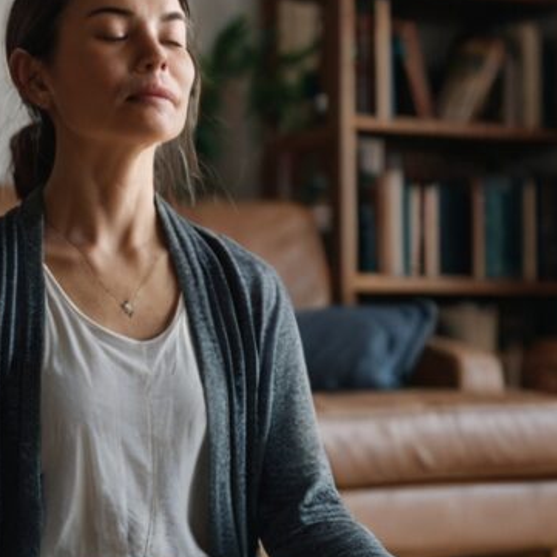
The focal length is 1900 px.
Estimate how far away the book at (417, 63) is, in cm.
464.5
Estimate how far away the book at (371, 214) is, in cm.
457.4
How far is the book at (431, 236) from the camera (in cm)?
464.1
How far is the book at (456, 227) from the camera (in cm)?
468.8
